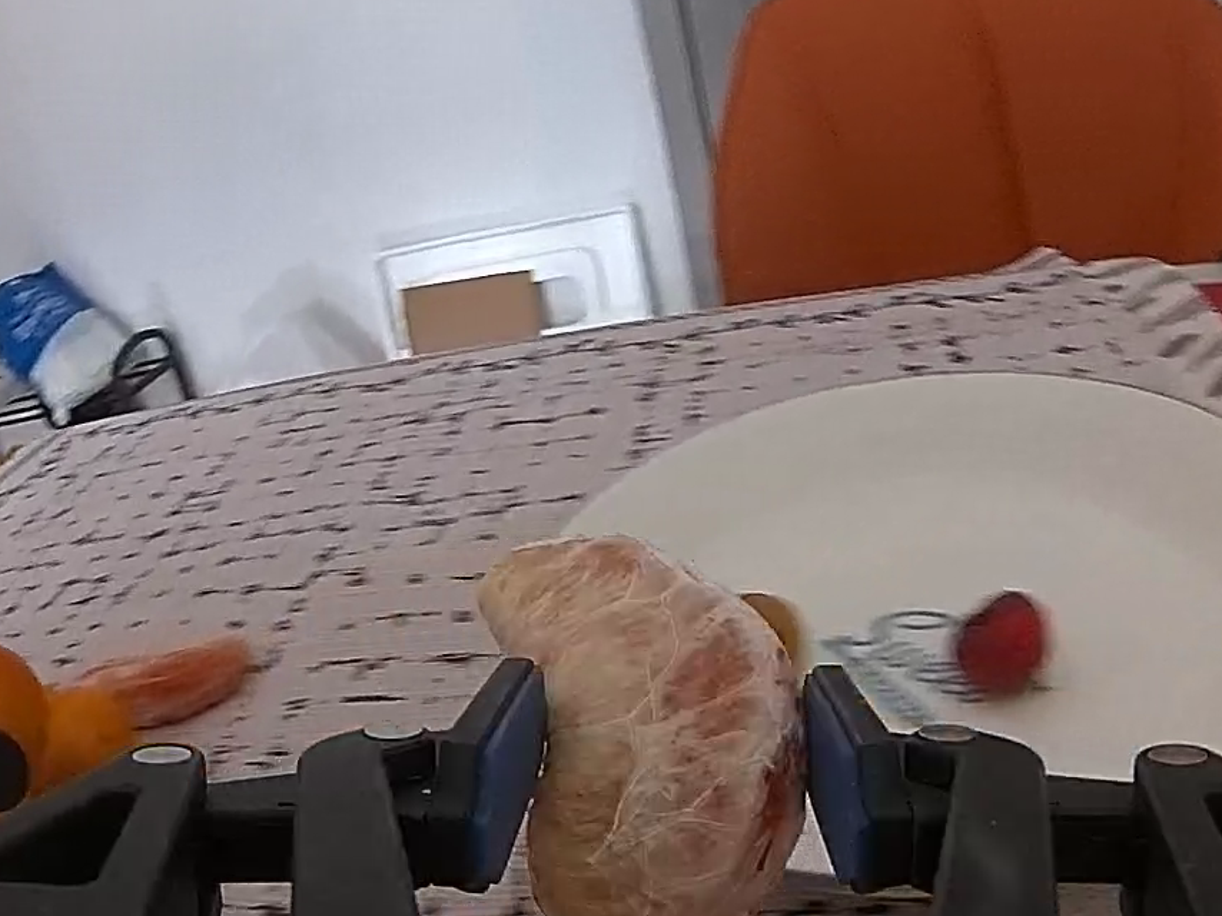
<question>As a diptych made by cutting this image in two, which panel omits the part of the white plate at (1192,571), left or right? Format: JSON</question>
<answer>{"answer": "left"}</answer>
<question>If someone blew on the white plate at (1192,571) from the side facing away from the middle of the photo, which way would it drift in the image, left or right? Format: JSON</question>
<answer>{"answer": "left"}</answer>
